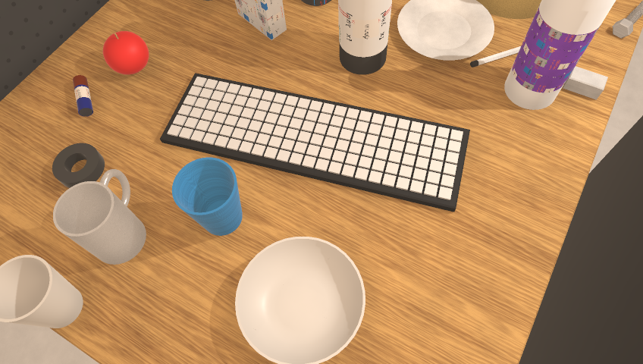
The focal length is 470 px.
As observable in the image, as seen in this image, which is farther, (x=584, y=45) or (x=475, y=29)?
(x=475, y=29)

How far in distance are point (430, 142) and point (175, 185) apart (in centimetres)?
34.8

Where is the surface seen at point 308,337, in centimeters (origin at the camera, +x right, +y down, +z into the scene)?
(-1.6, 18.5, 56.2)

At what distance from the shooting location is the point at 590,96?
0.706 m

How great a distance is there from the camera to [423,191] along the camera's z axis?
2.080 ft

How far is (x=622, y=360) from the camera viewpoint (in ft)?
2.470

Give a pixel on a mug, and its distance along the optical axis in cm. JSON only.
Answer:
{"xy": [90, 212], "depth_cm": 61.2}

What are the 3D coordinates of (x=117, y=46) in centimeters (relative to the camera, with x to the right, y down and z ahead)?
(-31.3, -20.7, 72.3)

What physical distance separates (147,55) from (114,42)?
5.2 centimetres

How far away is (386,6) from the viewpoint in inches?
25.43

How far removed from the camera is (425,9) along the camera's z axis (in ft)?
2.631

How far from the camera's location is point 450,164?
648 mm

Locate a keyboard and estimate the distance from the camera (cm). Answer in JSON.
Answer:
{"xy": [321, 140], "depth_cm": 67.6}

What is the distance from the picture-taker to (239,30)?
2.660 ft

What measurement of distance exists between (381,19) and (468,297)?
1.279ft

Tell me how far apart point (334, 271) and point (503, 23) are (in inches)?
20.23

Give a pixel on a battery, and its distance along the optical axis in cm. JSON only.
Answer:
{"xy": [83, 95], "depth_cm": 73.3}

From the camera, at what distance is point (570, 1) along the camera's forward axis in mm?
542

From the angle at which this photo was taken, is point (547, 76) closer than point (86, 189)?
No

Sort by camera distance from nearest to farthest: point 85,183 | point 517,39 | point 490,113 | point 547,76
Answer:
point 85,183 → point 547,76 → point 490,113 → point 517,39
